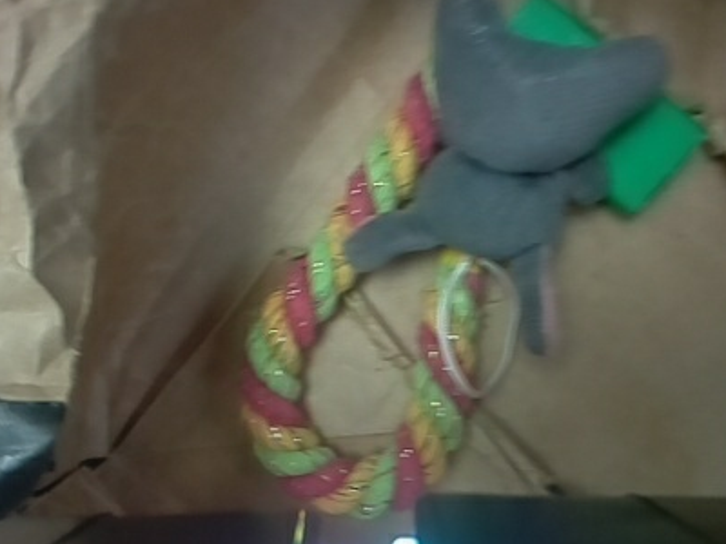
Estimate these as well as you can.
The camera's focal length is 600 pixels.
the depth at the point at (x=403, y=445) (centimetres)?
16.8 cm
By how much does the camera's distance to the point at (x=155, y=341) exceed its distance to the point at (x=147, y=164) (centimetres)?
2.8 cm
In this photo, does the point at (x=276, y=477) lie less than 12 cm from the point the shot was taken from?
no
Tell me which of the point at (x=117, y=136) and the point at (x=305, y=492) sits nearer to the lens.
the point at (x=117, y=136)
